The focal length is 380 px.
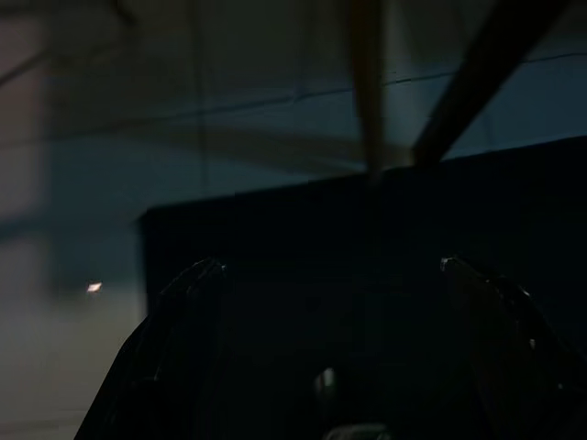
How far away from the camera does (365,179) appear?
2.451 feet

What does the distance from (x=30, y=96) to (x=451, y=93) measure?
0.899 meters

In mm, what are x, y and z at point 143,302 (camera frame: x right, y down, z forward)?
(-292, 159, 714)

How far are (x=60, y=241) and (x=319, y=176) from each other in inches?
22.02

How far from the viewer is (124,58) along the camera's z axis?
0.869 m

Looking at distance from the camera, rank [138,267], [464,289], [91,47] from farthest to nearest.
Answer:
1. [91,47]
2. [138,267]
3. [464,289]

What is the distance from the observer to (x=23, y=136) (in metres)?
0.839

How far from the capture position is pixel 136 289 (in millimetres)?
724

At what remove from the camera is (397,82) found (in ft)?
2.652

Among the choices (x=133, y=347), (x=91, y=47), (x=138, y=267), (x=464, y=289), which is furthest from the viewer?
(x=91, y=47)

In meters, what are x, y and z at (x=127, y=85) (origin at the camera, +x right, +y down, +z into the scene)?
(-0.386, -0.303, 0.852)

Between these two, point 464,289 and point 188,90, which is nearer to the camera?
point 464,289

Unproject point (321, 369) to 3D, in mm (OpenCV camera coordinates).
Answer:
(44, 265, 655)

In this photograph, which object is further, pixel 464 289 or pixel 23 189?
pixel 23 189

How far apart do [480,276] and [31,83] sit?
1.068 m

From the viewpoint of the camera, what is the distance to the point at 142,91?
2.776ft

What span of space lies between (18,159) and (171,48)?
423 millimetres

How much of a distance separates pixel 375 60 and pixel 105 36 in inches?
29.77

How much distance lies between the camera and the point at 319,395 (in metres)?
0.643

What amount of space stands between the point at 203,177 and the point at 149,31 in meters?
0.402

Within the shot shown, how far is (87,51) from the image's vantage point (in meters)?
0.879

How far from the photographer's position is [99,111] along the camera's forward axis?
0.841m
